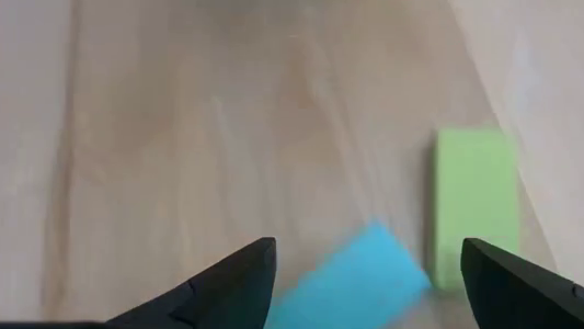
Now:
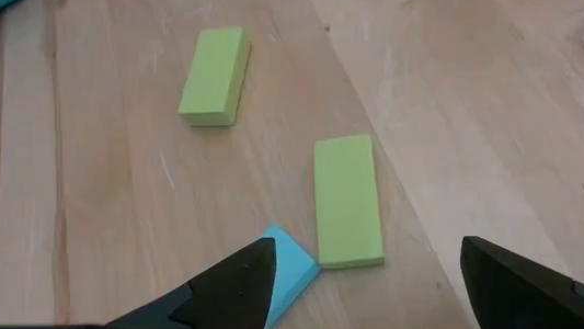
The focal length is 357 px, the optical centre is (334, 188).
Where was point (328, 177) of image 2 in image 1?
[454, 177]
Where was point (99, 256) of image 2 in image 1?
[116, 216]
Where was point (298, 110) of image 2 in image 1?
[404, 84]
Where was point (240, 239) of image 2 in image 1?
[316, 232]
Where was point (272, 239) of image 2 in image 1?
on the gripper
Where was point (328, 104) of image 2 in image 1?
[442, 86]
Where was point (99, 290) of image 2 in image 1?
[111, 262]
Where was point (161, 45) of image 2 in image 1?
out of view
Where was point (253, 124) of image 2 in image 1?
[344, 89]
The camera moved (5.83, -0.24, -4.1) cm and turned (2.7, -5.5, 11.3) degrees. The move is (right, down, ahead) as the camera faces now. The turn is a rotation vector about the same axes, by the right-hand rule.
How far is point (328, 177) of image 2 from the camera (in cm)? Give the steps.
In image 1: (454, 177)
Lens distortion: small
With the camera's turn undone = (454, 177) rotated by (-2.7, 5.5, -11.3) degrees = (490, 166)
Parallax in x = 490 - 328 = 162 px
Pixels from centre = 490 - 334 = 156 px
Depth = (focal length * move right - pixels from centre * move ahead) / parallax = (357 * 5.83 - 156 * (-4.1)) / 162 = (2081.31 - (-639.6)) / 162 = 2720.91 / 162 = 16.8 cm
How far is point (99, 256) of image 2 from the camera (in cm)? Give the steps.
In image 1: (116, 216)
Lens distortion: small
With the camera's turn undone = (116, 216) rotated by (-2.7, 5.5, -11.3) degrees = (170, 268)
Parallax in x = 170 - 99 = 71 px
Pixels from centre = 170 - 334 = -164 px
Depth = (focal length * move right - pixels from centre * move ahead) / parallax = (357 * 5.83 - (-164) * (-4.1)) / 71 = (2081.31 - 672.4) / 71 = 1408.91 / 71 = 19.8 cm
